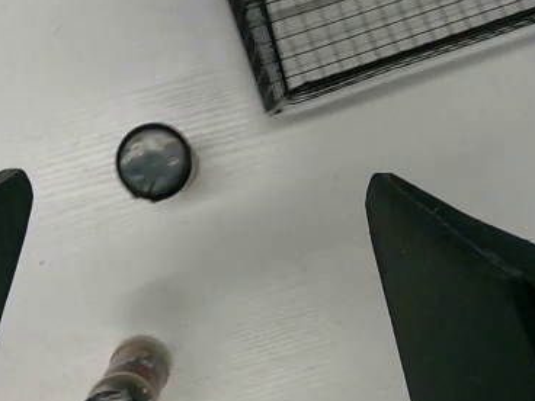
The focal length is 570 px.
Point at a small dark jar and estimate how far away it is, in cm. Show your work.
Pixel: (154, 161)
Edge pixels: (119, 179), (188, 144)
Apparent size = sqrt((188 - 119)^2 + (179 - 144)^2) = 77 px
Real size ≈ 4.0 cm
Depth = focal length * real size / apparent size = 570 * 4.0 / 77 = 29.6 cm
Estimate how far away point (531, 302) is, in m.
0.073
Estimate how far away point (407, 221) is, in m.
0.119
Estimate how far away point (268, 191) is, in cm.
39.8
